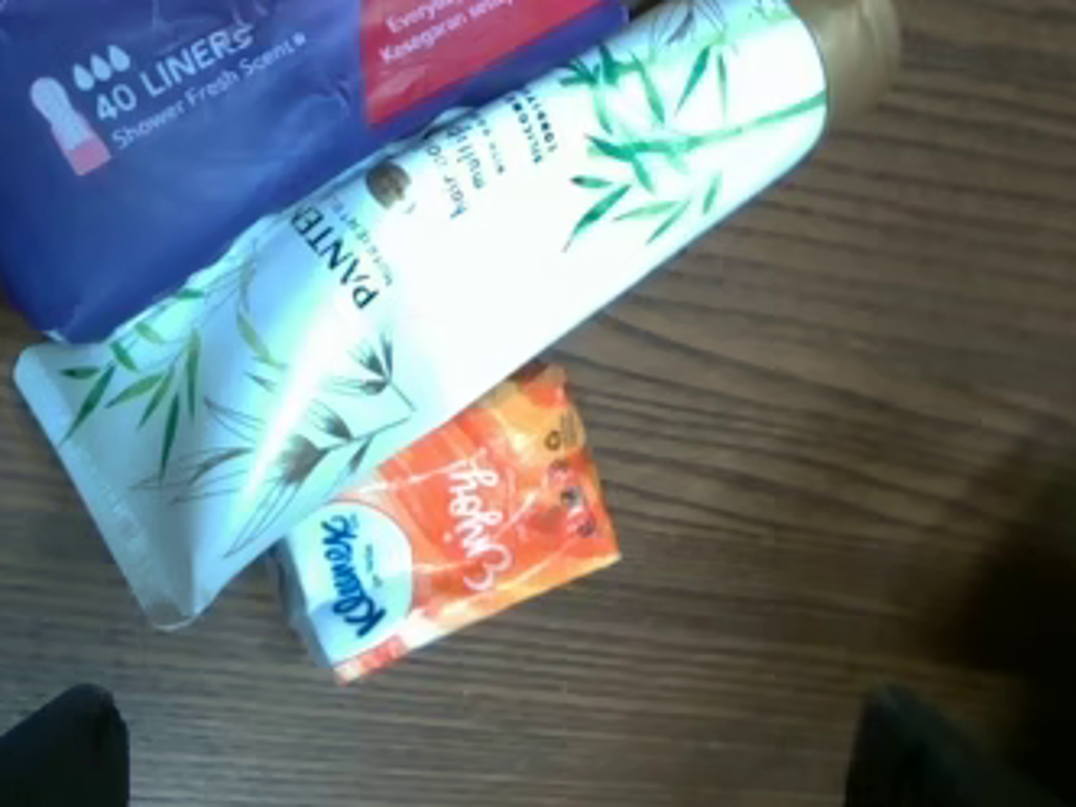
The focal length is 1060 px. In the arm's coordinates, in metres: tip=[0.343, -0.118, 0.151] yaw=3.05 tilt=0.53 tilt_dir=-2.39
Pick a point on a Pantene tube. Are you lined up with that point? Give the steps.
Pantene tube: at (435, 273)
Going straight down, the gripper lands at: (249, 514)
Gap right in the picture ≈ 0.038 m
Gap up in the picture ≈ 0.046 m
Picture right, in the arm's axes = (cos(yaw), sin(yaw)) = (cos(3.05), sin(3.05)) = (-0.996, 0.091)
Picture up, in the arm's axes = (-sin(yaw), cos(yaw)) = (-0.091, -0.996)
Move = gap right · picture right + gap up · picture up = 0.038 · (-0.996, 0.091) + 0.046 · (-0.091, -0.996) = (-0.042, -0.042) m
Target = tip + move = (0.343, -0.118) + (-0.042, -0.042) = (0.301, -0.160) m
Distance to move = √((-0.042)² + (-0.042)²) = 0.059 m
Lined up (within 0.02 m)? 0.059 ≥ 0.02, so no
